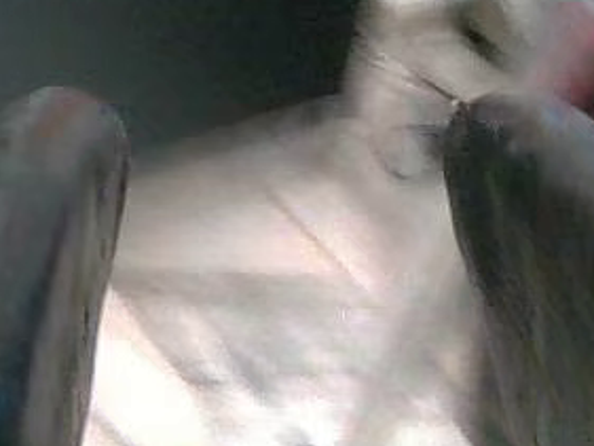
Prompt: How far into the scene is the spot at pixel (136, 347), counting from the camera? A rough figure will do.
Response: approx. 115 centimeters

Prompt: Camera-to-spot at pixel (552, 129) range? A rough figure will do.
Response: approx. 8 centimeters

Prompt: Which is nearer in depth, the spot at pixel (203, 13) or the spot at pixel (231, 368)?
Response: the spot at pixel (203, 13)

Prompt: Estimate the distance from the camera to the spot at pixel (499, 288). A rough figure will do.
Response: approx. 9 centimeters

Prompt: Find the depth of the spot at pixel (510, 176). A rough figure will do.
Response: approx. 8 centimeters

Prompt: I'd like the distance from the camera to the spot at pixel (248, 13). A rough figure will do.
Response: approx. 92 centimeters

